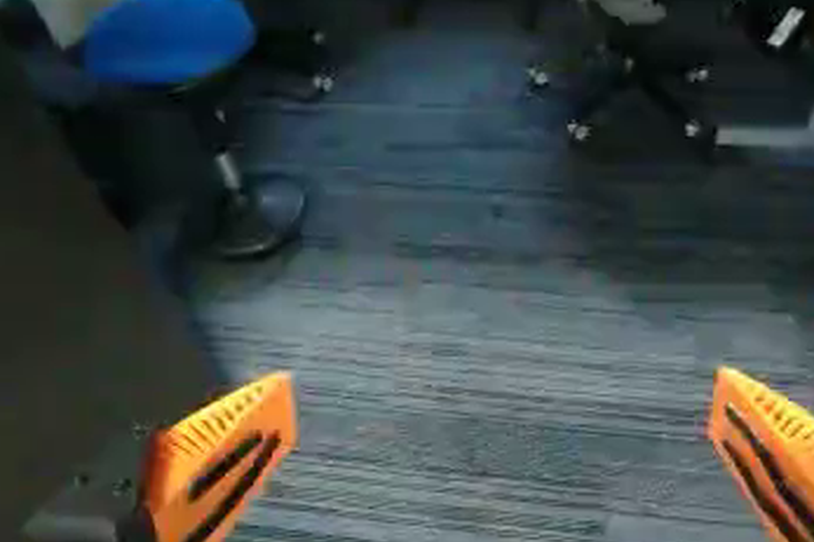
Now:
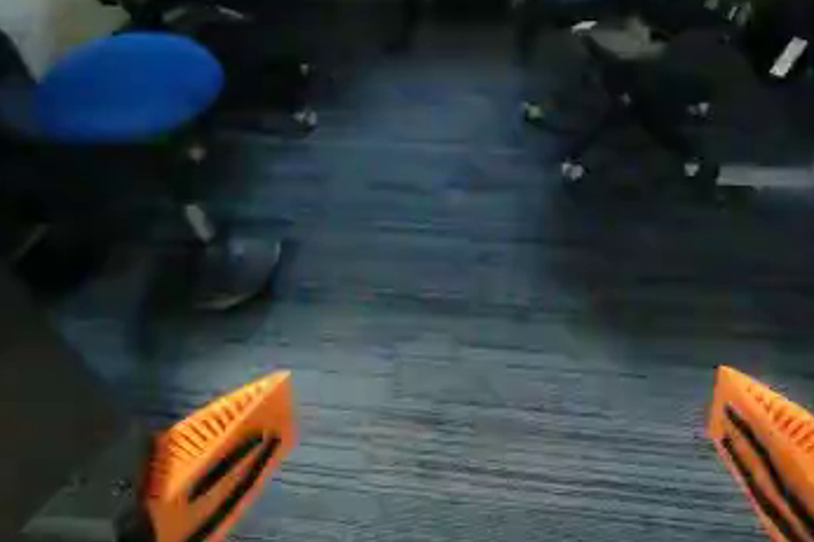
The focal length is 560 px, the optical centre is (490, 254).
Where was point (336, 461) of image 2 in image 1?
[362, 385]
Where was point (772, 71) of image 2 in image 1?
[770, 41]
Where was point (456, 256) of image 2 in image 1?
[468, 209]
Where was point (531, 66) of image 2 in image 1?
[536, 36]
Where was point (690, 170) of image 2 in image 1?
[691, 131]
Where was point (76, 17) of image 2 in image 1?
out of view
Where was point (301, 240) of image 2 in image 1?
[322, 194]
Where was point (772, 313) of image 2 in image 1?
[767, 258]
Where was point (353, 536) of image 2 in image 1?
[379, 448]
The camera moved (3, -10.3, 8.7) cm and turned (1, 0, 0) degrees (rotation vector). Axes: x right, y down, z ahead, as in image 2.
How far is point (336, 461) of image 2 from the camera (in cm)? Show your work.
In image 1: (362, 385)
Lens distortion: small
Without the rotation = (362, 385) rotated by (-1, 0, 0) degrees = (361, 395)
Shift in y = 395 − 461 = -66 px
Pixels from centre = 395 − 254 = 141 px
Depth = (focal length × move down − pixels from centre × move ahead) ÷ shift = (560 × (-10.3) − 141 × 8.7) ÷ (-66) = (-5768 − 1226.7) ÷ (-66) = -6994.7 ÷ (-66) = 106.0 cm
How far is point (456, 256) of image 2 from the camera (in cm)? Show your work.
In image 1: (468, 209)
Lens distortion: small
Without the rotation = (468, 209) rotated by (-1, 0, 0) degrees = (468, 219)
Shift in y = 219 − 256 = -37 px
Pixels from centre = 219 − 254 = -35 px
Depth = (focal length × move down − pixels from centre × move ahead) ÷ shift = (560 × (-10.3) − (-35) × 8.7) ÷ (-37) = (-5768 − (-304.5)) ÷ (-37) = -5463.5 ÷ (-37) = 147.7 cm
